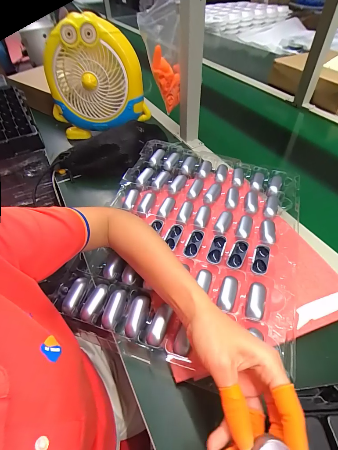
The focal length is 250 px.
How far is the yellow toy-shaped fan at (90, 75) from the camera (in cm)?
64.3
